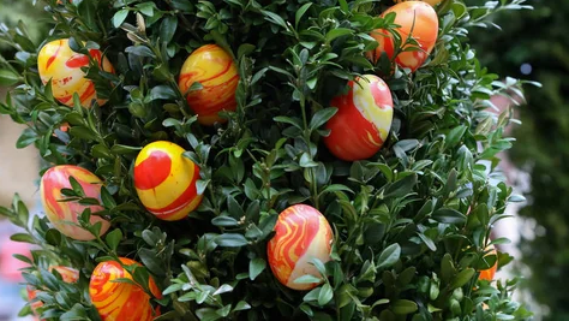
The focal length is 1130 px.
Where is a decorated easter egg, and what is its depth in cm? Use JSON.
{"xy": [360, 119], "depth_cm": 74.7}
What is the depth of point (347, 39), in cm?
74.6
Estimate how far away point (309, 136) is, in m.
0.74
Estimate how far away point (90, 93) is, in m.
0.80
